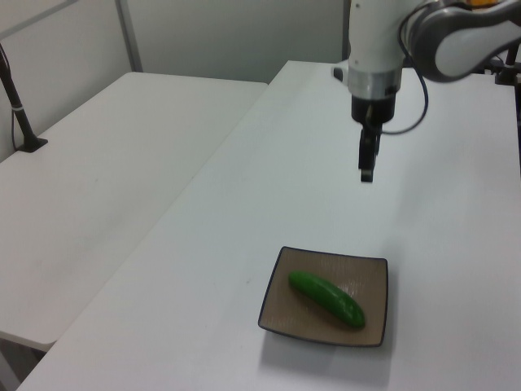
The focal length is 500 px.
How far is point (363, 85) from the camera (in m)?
0.821
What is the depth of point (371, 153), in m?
0.865
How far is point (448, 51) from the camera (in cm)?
68.7
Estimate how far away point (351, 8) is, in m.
0.774
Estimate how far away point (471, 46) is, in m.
0.686
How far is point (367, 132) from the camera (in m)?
0.879
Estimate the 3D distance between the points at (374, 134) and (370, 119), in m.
0.032
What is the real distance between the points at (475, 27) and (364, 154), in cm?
27.2
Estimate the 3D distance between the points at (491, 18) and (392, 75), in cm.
17.0
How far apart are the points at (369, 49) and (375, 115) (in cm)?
12.2
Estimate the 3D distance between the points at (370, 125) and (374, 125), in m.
0.006
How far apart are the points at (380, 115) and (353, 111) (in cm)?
4.9
